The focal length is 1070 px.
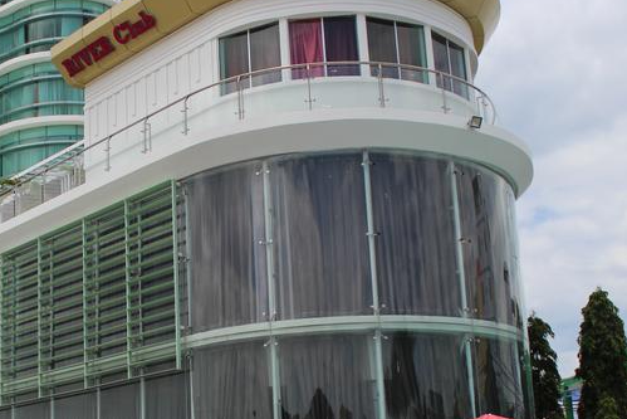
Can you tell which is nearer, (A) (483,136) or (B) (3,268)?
(A) (483,136)

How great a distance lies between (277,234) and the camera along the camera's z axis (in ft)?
64.1

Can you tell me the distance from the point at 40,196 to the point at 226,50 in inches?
238

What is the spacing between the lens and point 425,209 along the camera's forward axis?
66.1 feet

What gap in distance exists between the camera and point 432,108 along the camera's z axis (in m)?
21.4

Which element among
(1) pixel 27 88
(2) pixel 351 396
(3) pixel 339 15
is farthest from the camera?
(1) pixel 27 88

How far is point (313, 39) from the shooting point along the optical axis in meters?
21.6

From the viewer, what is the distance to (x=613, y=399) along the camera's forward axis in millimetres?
22974

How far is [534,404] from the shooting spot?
23.4 m

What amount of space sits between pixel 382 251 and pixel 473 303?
2080 mm

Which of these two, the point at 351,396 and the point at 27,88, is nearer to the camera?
the point at 351,396

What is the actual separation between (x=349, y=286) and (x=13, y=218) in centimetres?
981

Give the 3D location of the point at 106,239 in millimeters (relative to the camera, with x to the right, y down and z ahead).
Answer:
(-4353, 622, 22185)

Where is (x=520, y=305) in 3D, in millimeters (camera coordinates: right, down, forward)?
(4103, 1921, 21786)

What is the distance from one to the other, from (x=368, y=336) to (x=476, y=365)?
2244 mm

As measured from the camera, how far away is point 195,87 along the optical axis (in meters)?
22.6

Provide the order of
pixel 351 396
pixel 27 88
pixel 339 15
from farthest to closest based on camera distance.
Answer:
pixel 27 88 > pixel 339 15 > pixel 351 396

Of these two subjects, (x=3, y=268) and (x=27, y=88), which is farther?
(x=27, y=88)

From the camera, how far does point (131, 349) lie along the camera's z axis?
816 inches

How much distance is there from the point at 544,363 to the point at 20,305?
40.8 ft

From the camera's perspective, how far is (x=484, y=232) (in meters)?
21.0

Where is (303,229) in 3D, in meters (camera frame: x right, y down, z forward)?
(-0.19, 0.37, 19.52)

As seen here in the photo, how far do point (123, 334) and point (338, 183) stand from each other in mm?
5349
